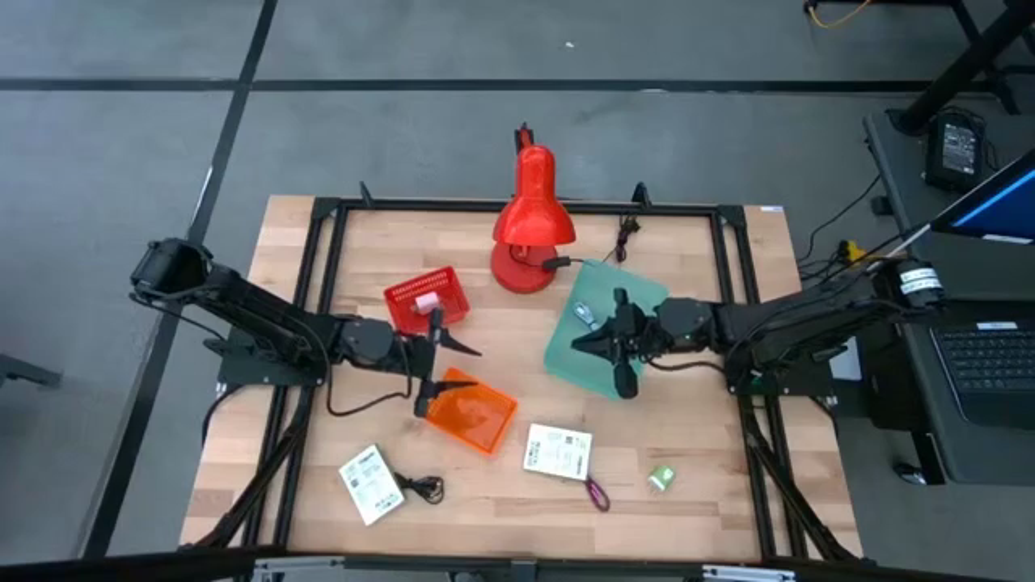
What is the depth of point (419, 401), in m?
0.83
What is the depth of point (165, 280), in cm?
70.4
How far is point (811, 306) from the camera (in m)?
0.73
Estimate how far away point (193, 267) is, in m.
0.74
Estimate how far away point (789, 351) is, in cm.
88.0
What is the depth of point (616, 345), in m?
0.86
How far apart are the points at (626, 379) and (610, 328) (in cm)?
10.0
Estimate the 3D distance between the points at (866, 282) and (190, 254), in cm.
94.2
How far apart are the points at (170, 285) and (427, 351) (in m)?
0.37
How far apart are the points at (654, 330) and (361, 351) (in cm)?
45.4
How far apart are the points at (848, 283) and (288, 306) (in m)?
0.80
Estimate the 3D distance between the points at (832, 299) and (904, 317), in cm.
9.7
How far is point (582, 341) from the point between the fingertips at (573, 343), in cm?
2.1
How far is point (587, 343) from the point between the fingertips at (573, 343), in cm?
3.0
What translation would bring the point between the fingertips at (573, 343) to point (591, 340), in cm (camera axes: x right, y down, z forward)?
3.0, -0.6, -0.8
